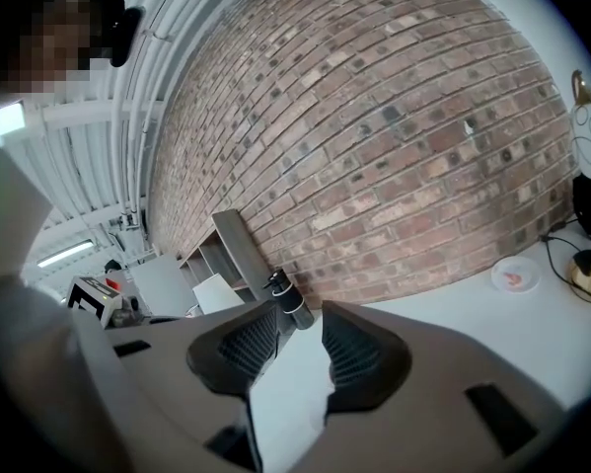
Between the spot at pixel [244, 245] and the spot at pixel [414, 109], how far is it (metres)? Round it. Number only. 0.74
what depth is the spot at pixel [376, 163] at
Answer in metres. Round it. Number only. 0.34
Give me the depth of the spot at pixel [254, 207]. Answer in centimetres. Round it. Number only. 61
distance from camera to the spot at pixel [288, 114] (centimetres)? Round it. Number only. 40
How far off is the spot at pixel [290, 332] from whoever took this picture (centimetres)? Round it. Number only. 59
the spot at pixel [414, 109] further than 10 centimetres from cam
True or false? True
